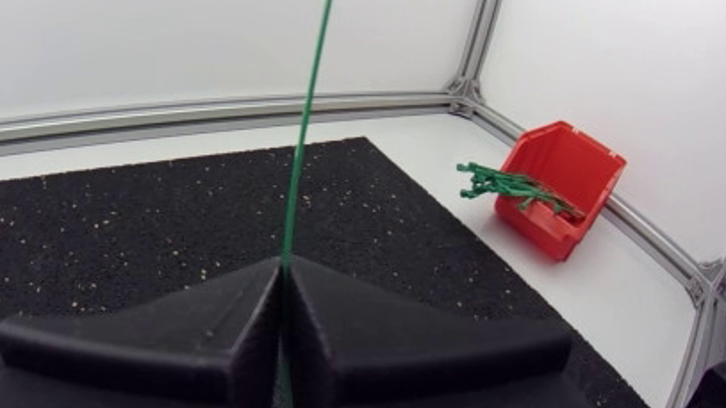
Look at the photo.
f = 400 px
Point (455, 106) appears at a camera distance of 34.6 inches.
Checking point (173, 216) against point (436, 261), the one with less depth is point (173, 216).
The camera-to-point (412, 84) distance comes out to 32.9 inches.
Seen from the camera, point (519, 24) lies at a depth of 30.1 inches.
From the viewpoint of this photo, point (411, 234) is 18.3 inches away.
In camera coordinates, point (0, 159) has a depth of 14.4 inches.
